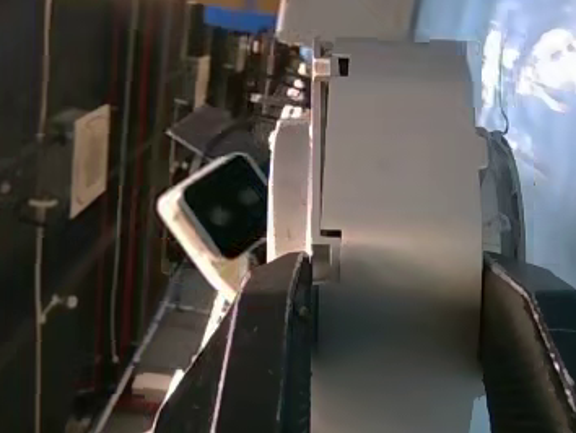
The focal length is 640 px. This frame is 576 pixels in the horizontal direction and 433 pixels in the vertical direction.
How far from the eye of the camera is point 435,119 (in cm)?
9.8

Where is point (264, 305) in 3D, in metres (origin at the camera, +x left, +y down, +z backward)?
(0.003, 0.011, -0.078)

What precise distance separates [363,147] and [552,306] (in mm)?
37

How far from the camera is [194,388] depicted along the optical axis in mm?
70

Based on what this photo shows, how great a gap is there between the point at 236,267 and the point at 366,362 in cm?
18.9

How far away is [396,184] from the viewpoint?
9.3 centimetres

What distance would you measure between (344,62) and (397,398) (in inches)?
2.19

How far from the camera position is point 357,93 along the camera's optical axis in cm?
10.2

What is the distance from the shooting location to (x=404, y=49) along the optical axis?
0.109 meters

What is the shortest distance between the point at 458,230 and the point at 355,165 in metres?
0.018

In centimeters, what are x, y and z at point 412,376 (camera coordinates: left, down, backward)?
(-1.8, 2.4, -9.4)

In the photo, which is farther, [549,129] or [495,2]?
[495,2]

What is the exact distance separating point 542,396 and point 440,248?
0.027 meters

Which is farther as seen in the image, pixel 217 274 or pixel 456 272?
pixel 217 274

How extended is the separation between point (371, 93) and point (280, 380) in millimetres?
52

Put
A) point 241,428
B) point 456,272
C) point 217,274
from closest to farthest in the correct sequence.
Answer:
point 241,428, point 456,272, point 217,274

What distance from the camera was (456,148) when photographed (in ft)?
0.314

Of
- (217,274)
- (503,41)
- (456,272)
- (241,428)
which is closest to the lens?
(241,428)

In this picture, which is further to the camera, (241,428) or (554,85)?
(554,85)

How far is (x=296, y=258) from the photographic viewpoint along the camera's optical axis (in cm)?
9.1

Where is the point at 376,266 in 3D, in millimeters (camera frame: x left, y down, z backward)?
(-12, 7, -90)

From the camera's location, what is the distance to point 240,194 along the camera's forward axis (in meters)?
0.291

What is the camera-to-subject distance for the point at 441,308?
0.295 feet
